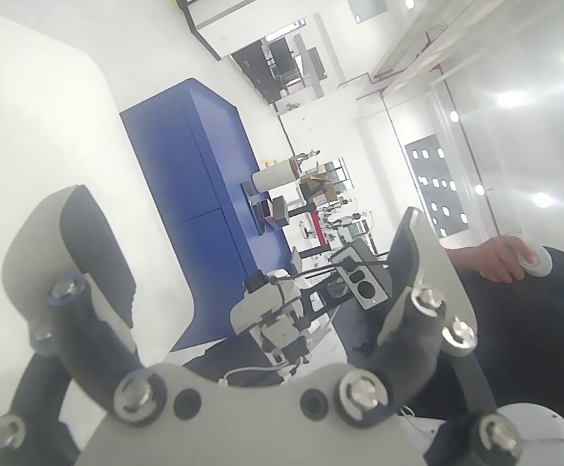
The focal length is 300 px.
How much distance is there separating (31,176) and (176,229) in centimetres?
36.5

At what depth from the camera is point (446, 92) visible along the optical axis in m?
6.68

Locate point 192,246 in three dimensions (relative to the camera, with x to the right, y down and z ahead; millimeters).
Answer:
(-214, 32, 715)

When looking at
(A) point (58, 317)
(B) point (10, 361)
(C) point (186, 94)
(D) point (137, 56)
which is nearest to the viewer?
(A) point (58, 317)

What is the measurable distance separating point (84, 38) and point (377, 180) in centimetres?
662.4

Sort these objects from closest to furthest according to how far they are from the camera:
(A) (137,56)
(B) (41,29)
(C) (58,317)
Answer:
(C) (58,317) < (B) (41,29) < (A) (137,56)

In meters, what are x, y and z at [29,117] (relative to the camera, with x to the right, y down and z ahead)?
(-0.358, -0.160, 0.371)

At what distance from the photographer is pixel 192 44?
3594mm

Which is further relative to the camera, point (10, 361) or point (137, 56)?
point (137, 56)

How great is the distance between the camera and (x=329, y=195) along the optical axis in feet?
11.03

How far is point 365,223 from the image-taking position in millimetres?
7179

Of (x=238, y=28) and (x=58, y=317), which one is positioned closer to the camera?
(x=58, y=317)

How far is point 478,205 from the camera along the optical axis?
6950 millimetres

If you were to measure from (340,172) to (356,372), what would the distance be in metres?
7.38

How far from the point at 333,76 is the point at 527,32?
3446mm

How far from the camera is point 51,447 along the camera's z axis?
0.07m

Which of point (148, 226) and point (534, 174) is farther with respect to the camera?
point (534, 174)

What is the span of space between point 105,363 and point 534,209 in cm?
757.2

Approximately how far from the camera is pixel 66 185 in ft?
1.34

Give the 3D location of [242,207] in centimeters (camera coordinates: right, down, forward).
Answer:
(-10.3, -6.8, 78.8)

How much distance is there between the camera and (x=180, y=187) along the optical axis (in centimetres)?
68.8

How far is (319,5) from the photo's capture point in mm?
4008

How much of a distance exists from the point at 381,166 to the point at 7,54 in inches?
293.60
